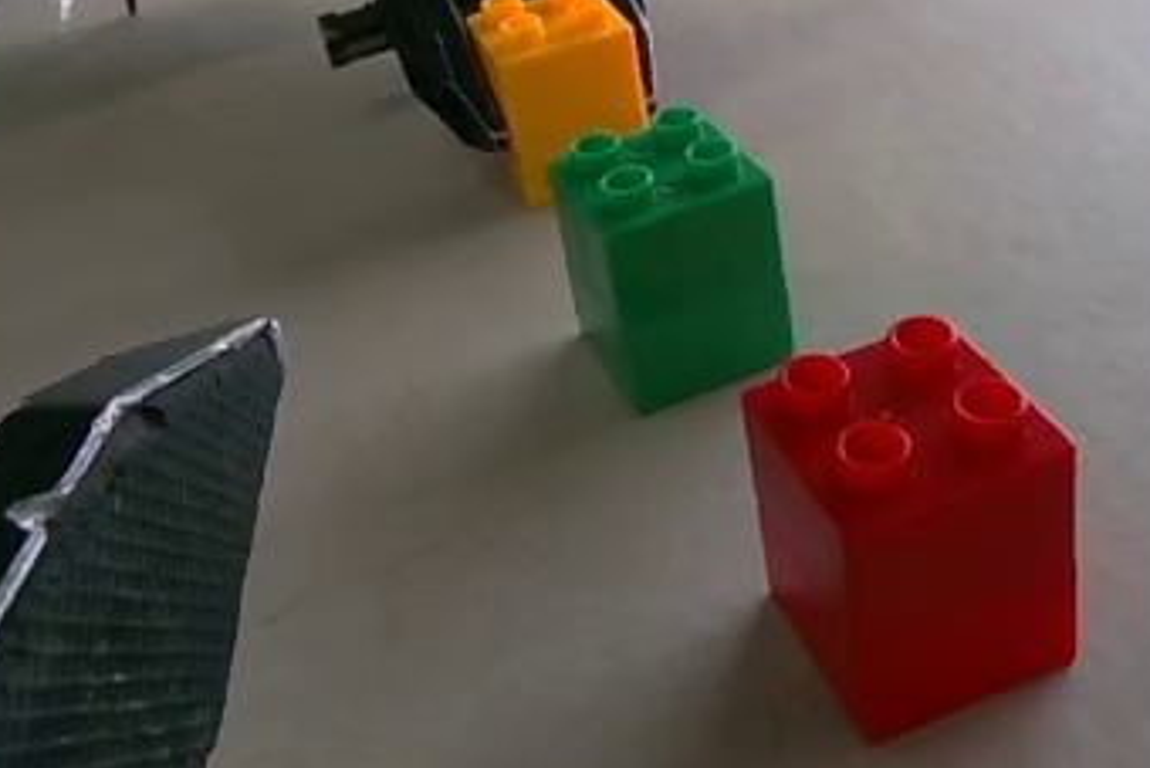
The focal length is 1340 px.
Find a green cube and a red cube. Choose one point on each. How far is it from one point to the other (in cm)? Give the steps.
Green cube: at (668, 208), depth ≈ 22.0 cm
Red cube: at (914, 485), depth ≈ 15.4 cm
Offset across the image ≈ 4.2 cm
Depth offset = 22.0 − 15.4 = 6.6 cm
Distance = √(offset across the image² + depth offset²) = √(4.2² + 6.6²) = 7.8 cm
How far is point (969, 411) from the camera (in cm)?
16.1
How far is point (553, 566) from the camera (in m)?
0.203
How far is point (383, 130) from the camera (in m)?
0.349
